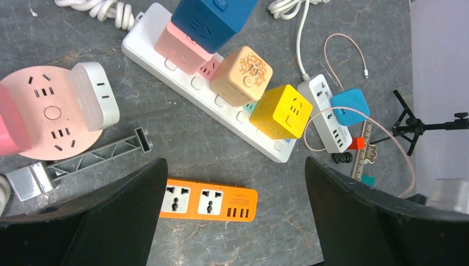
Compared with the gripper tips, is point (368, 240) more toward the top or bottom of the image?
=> bottom
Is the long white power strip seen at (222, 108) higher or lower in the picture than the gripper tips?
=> higher
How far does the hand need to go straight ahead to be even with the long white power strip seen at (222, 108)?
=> about 0.170m
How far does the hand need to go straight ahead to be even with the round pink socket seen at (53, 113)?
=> about 0.097m
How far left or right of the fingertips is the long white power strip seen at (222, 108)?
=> 0.021m to the left
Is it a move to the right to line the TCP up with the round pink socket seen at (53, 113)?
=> no
